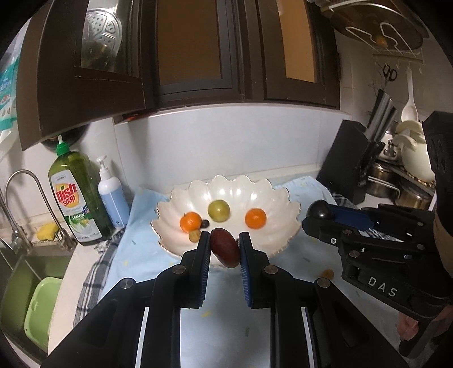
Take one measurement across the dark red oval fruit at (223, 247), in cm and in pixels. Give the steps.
Actual size ≈ 1.8 cm
Edges: (215, 255), (235, 239)
Apparent size = √((235 - 215)² + (255 - 239)²) = 26 px
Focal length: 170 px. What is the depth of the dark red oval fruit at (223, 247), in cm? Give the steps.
Distance = focal length × actual size / apparent size = 170 × 1.8 / 26 = 11.8 cm
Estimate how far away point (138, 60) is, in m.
0.256
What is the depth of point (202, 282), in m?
0.073
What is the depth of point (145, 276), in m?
0.262
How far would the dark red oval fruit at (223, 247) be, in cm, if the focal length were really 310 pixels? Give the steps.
Distance = focal length × actual size / apparent size = 310 × 1.8 / 26 = 21.5 cm
